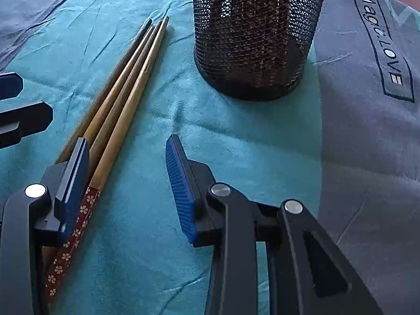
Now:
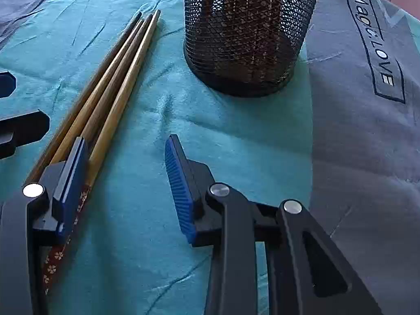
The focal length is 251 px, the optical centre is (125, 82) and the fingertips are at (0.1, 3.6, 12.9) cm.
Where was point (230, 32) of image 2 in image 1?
[239, 38]
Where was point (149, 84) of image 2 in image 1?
[160, 91]
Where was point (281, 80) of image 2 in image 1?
[291, 83]
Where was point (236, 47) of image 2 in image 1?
[245, 52]
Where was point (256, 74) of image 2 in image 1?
[266, 78]
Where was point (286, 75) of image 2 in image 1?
[295, 78]
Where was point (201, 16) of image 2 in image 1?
[210, 22]
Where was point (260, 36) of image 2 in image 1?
[268, 40]
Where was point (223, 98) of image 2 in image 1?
[233, 103]
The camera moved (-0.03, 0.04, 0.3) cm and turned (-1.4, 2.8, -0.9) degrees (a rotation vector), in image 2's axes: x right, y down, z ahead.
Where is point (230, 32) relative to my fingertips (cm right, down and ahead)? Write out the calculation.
In image 1: (239, 38)
Lens distortion: too large to triangulate
Depth: about 11.9 cm
Right of the camera: about 5.4 cm
Down from the camera: about -2.6 cm
Offset = (right, down, depth) - fingertips = (5.4, -2.6, 11.9) - (0.1, 3.6, 12.9) = (5.3, -6.2, -1.0) cm
If I closed now, would that point be between the fingertips? no
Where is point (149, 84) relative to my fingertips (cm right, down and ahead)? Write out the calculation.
In image 1: (160, 91)
Lens distortion: small
Without the rotation = (160, 91) rotated by (1.4, -2.8, 0.9) degrees = (147, 85)
Parallax in x = 147 - 149 = -2 px, too small to triangulate
Depth: about 15.7 cm
Right of the camera = (x - centre x) * depth / focal length = (149 - 125) * 15.7 / 251 = 1.5 cm
Down from the camera = (y - centre y) * depth / focal length = (84 - 82) * 15.7 / 251 = 0.1 cm
Offset = (right, down, depth) - fingertips = (1.5, 0.1, 15.7) - (0.1, 3.6, 12.9) = (1.4, -3.5, 2.8) cm
If I closed now, would that point be between the fingertips? no
